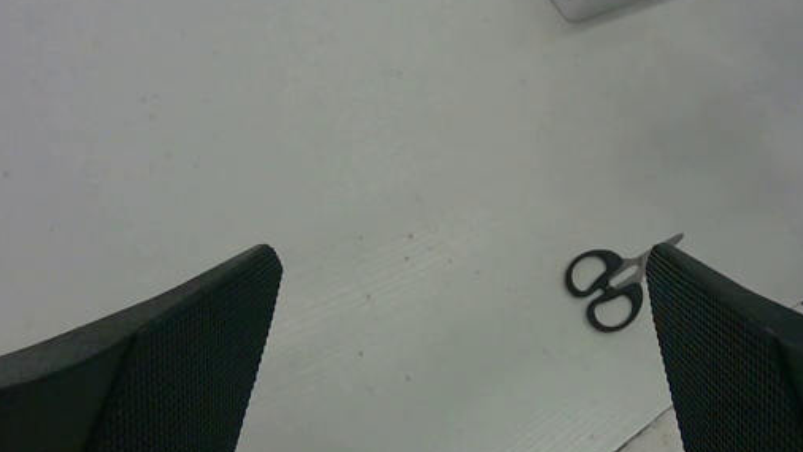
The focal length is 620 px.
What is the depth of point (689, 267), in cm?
12.7
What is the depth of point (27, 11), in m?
0.405
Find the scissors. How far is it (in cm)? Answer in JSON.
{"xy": [614, 264], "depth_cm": 45.4}
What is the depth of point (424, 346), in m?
0.388
